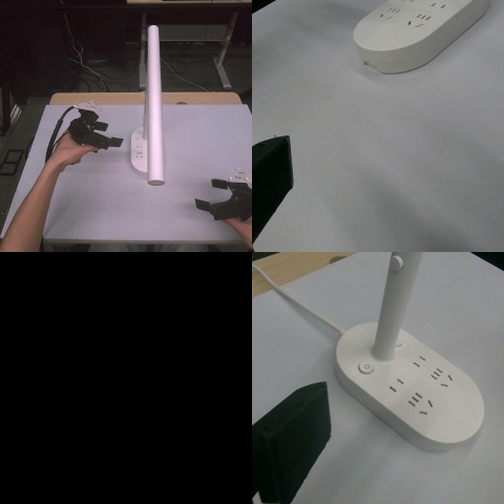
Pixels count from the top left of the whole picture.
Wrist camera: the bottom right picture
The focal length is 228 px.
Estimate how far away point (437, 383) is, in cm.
24.7
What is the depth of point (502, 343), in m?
0.358
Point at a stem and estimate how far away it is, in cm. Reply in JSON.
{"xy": [394, 306], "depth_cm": 18.9}
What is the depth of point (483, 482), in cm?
22.9
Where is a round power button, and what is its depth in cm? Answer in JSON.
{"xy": [367, 369], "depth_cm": 23.4}
